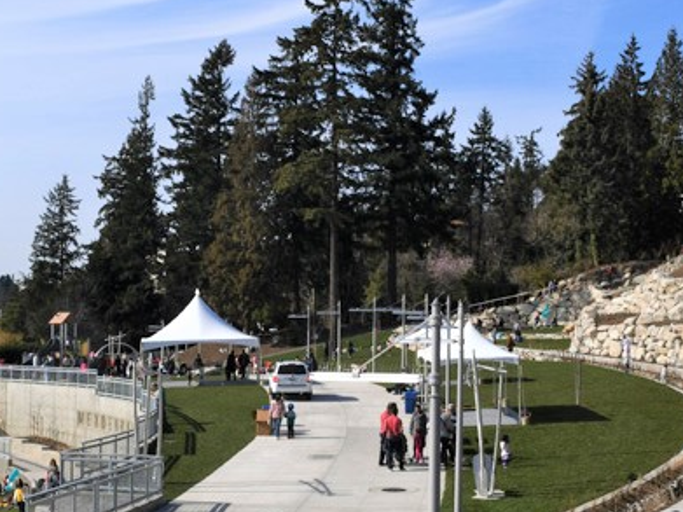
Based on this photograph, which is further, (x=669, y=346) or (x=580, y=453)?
(x=669, y=346)

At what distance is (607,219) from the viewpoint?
72.8 m

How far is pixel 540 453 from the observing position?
1110 inches

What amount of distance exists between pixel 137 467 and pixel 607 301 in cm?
4412

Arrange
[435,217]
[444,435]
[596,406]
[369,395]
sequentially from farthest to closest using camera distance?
[435,217] → [369,395] → [596,406] → [444,435]

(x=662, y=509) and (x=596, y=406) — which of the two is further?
(x=596, y=406)

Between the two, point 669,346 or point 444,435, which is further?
point 669,346

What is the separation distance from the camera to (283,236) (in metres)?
76.5

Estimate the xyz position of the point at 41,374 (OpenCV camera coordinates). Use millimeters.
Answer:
(-13344, 5274, 53361)

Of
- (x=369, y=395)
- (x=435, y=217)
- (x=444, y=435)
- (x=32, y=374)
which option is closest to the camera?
(x=444, y=435)

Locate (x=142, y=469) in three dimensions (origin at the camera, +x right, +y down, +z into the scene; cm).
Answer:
(-376, 402, 2269)

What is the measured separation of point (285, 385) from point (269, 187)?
35392 millimetres

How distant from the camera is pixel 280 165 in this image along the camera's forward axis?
76396 millimetres

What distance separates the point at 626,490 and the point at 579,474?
2.48m

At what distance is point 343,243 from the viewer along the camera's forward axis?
74584 mm

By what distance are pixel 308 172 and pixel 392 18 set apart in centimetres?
1071

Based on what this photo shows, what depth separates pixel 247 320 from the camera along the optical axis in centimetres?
7401

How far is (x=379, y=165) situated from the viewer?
69848mm

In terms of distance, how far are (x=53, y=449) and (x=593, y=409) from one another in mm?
20207

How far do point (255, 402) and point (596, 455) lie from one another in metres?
16.8

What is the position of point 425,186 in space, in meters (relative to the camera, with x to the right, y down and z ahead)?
(4.94, -4.12, 71.31)

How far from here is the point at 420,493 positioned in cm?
2458

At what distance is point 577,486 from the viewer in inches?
930
